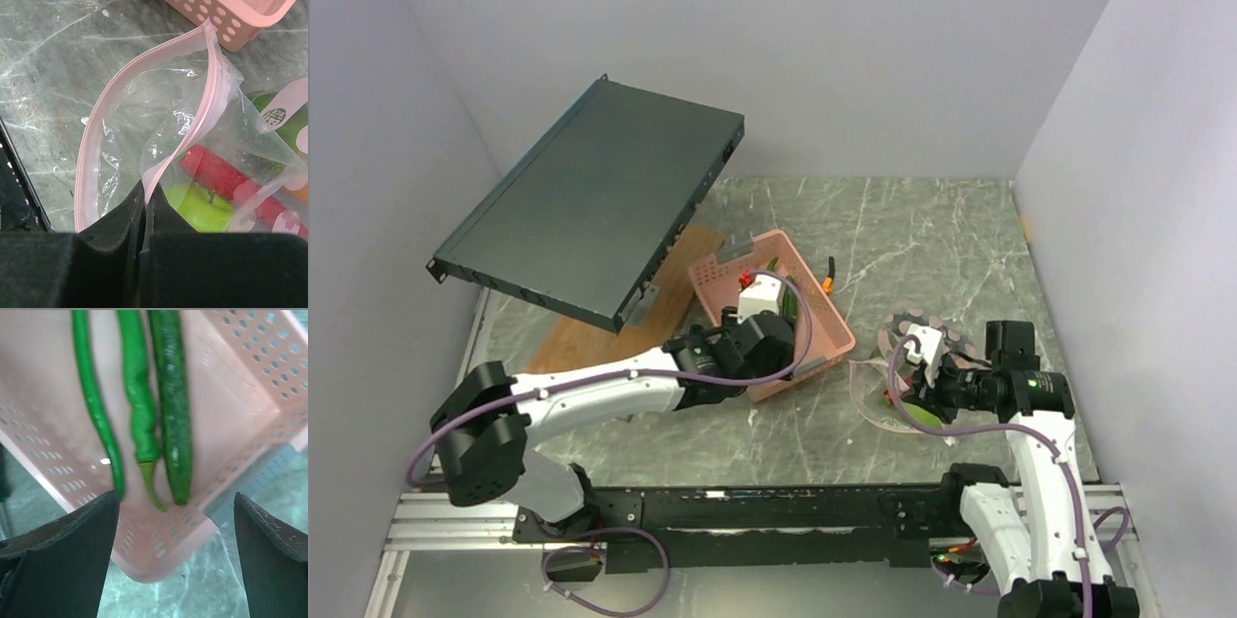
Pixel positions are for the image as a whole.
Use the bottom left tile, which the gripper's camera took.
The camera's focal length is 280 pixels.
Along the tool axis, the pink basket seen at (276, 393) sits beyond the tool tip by 14.8 cm.
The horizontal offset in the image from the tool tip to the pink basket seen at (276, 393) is 9.2 cm to the right.
